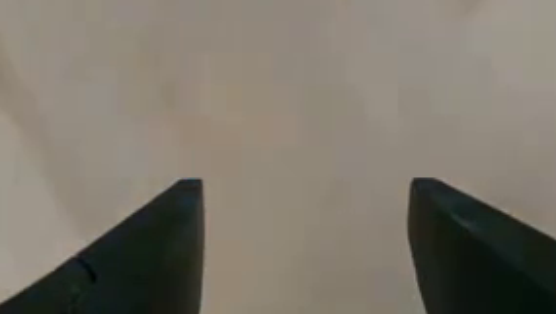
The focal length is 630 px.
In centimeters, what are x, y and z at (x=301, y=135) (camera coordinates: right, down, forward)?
(0.7, -0.7, 19.8)

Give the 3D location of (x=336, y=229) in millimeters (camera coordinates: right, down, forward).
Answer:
(17, 21, 191)

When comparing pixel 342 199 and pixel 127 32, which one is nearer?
pixel 342 199

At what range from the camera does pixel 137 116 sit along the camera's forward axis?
219 millimetres

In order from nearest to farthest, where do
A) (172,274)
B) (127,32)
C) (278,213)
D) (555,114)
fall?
(172,274)
(555,114)
(278,213)
(127,32)

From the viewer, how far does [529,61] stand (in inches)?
6.97

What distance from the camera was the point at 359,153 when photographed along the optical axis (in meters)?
0.191

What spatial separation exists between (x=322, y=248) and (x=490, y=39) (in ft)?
0.256

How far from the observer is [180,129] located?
0.697 feet

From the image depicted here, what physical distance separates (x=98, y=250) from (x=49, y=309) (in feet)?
0.048

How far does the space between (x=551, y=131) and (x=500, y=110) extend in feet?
0.046

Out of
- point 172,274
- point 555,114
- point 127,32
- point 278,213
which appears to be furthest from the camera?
point 127,32

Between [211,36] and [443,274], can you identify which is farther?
[211,36]

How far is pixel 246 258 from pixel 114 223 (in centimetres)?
5.1

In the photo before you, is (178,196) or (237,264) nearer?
(178,196)

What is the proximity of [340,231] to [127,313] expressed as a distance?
0.132 m

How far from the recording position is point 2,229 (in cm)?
23.4

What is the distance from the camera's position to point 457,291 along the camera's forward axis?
0.089 meters

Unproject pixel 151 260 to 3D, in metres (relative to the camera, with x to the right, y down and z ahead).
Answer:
(-0.015, 0.012, 0.074)

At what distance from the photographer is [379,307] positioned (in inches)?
7.27

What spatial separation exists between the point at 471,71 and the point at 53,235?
15.2cm

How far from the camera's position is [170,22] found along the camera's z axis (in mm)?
218

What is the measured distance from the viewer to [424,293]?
102 mm
